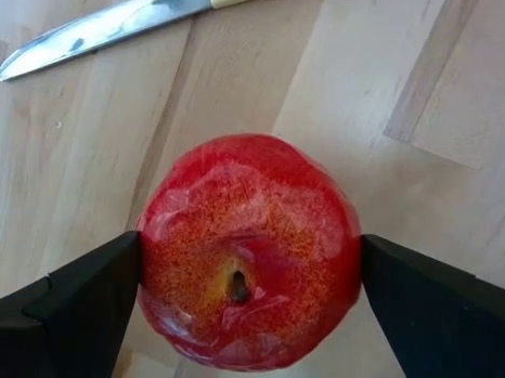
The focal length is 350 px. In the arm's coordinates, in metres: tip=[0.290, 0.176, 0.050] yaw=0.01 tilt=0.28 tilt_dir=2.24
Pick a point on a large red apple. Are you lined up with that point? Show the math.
Large red apple: at (250, 289)
Spot straight below the gripper: (251, 247)
Error right in the image ~ 0.002 m
Error up in the image ~ -0.004 m
Image right, in the arm's axes = (cos(yaw), sin(yaw)) = (cos(0.01), sin(0.01)) = (1.000, 0.010)
Image up, in the arm's axes = (-sin(yaw), cos(yaw)) = (-0.010, 1.000)
Move = error right * image right + error up * image up = 0.002 * (1.000, 0.010) + (-0.004) * (-0.010, 1.000) = (0.002, -0.004) m
Target = tip + move = (0.290, 0.176) + (0.002, -0.004) = (0.292, 0.172) m
Length of the move = sqrt(0.002**2 + (-0.004)**2) = 0.004 m
Lined up (within 0.02 m)? 0.004 < 0.02, so yes
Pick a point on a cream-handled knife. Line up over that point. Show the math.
Cream-handled knife: at (166, 4)
Spot straight below the gripper: (251, 247)
Error right in the image ~ -0.036 m
Error up in the image ~ 0.085 m
Image right, in the arm's axes = (cos(yaw), sin(yaw)) = (cos(0.01), sin(0.01)) = (1.000, 0.010)
Image up, in the arm's axes = (-sin(yaw), cos(yaw)) = (-0.010, 1.000)
Move = error right * image right + error up * image up = -0.036 * (1.000, 0.010) + 0.085 * (-0.010, 1.000) = (-0.037, 0.085) m
Target = tip + move = (0.290, 0.176) + (-0.037, 0.085) = (0.253, 0.261) m
Length of the move = sqrt((-0.037)**2 + 0.085**2) = 0.093 m
Lined up before the move (within 0.02 m)? 0.093 >= 0.02, so no
